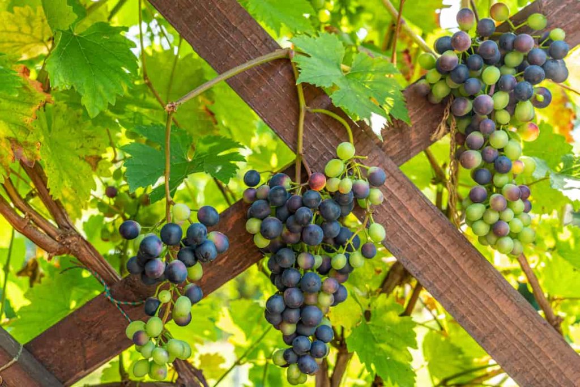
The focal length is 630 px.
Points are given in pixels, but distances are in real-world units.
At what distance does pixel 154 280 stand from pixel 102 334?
0.70 ft

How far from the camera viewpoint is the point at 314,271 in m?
0.86

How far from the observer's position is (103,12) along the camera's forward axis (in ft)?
3.97

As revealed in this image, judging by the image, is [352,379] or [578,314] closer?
[578,314]

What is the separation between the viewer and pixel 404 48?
1474mm

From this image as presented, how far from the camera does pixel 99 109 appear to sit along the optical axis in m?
0.89

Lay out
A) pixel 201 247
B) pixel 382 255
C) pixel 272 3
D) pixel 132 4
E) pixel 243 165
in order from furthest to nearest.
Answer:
1. pixel 243 165
2. pixel 132 4
3. pixel 382 255
4. pixel 272 3
5. pixel 201 247

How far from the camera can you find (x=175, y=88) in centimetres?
126

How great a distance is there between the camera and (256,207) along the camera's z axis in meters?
0.85

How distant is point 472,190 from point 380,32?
0.67 m

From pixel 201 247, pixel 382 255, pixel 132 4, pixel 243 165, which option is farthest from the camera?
pixel 243 165

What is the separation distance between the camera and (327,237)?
2.77ft

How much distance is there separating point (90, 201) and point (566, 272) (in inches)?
38.1

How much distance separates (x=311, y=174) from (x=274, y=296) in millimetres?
174

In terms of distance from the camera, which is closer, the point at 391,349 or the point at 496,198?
the point at 496,198

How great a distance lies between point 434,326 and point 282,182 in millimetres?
1445

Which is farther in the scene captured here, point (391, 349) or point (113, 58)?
point (391, 349)

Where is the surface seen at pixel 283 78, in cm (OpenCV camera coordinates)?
(-1, -17, 94)

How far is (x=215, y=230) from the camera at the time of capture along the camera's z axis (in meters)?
0.95

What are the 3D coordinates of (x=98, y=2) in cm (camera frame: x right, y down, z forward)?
(-31, -31, 102)

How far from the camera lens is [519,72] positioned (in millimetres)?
926

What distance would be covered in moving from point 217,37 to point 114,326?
46 centimetres

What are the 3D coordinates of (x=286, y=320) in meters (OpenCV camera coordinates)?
(0.00, 0.17, 0.83)
